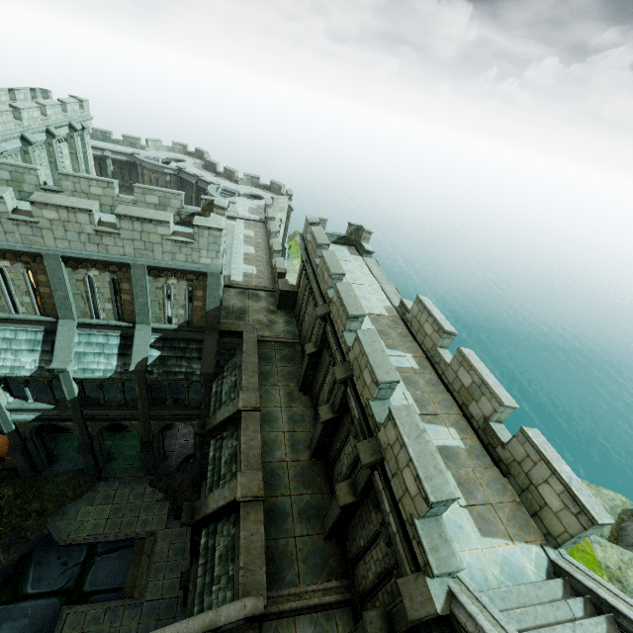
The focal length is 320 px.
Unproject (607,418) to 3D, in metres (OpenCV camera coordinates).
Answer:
(52.40, 18.42, 56.94)

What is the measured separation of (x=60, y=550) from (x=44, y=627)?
3130 millimetres

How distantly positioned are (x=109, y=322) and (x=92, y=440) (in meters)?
7.82

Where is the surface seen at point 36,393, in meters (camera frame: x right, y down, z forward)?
(-15.53, 4.25, 17.53)

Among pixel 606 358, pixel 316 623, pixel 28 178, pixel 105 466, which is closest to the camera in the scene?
pixel 316 623

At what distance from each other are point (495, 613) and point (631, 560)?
11.4 metres

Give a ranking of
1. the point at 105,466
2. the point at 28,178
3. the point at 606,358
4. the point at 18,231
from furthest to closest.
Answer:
the point at 606,358 > the point at 105,466 > the point at 28,178 > the point at 18,231

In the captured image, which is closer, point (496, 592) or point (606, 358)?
point (496, 592)

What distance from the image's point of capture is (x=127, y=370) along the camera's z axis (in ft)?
51.9

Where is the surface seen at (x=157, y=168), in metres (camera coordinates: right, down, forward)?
(-20.72, -19.30, 41.31)

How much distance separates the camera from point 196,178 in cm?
4066

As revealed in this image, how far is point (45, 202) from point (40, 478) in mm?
16725

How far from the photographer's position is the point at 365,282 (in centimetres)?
1609

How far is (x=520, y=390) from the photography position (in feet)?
180

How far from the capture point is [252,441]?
1199 cm

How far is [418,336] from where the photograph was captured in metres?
12.7

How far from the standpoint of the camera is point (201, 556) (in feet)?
34.8

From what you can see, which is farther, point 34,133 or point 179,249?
point 34,133

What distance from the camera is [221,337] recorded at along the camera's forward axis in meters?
17.3

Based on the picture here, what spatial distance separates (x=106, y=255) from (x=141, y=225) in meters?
2.16

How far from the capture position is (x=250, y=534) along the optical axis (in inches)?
375

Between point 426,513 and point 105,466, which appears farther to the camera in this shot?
point 105,466

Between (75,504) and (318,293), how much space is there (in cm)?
1887
